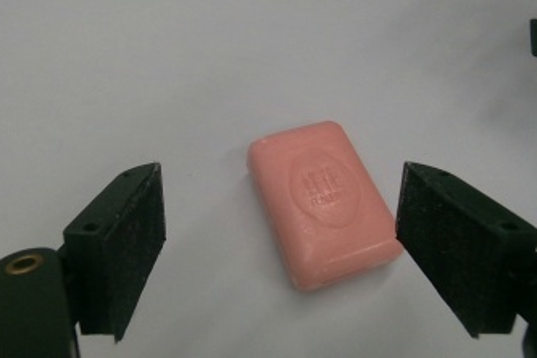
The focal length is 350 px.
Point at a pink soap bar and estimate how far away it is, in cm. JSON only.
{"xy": [331, 218], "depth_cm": 15.6}
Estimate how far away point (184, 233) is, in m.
0.181
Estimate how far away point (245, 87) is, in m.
0.233
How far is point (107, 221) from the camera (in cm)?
7.0
